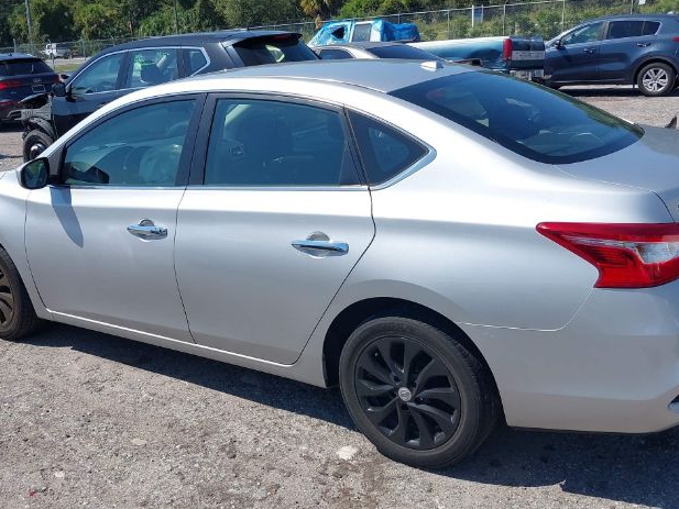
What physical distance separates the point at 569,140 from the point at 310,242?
4.13ft

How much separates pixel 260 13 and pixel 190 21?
1345cm

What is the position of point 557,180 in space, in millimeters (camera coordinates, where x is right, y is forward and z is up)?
(848, 3163, 287)

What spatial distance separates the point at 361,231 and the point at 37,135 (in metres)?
9.15

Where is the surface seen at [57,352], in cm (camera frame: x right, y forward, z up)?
(-183, 520, -64)

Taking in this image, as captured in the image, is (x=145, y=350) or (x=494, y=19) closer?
(x=145, y=350)

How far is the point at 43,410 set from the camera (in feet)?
14.5

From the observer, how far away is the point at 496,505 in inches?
132

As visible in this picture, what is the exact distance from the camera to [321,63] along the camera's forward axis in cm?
438

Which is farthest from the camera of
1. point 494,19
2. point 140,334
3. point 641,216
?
point 494,19

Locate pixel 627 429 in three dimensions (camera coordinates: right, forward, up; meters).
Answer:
(1.11, 3.11, -0.67)

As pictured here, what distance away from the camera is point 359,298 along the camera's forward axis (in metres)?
3.47

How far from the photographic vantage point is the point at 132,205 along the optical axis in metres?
4.29

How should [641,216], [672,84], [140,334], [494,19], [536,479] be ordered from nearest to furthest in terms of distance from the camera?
[641,216] < [536,479] < [140,334] < [672,84] < [494,19]

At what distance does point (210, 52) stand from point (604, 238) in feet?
22.3

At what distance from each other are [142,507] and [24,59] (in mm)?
16056

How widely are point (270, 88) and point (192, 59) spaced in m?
5.49

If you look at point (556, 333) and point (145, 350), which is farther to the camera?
point (145, 350)

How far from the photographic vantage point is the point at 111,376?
4.81 meters

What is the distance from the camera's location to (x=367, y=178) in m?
3.54

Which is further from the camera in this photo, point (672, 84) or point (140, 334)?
point (672, 84)

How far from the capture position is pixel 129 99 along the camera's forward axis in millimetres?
4531

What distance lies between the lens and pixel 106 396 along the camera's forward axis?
455cm
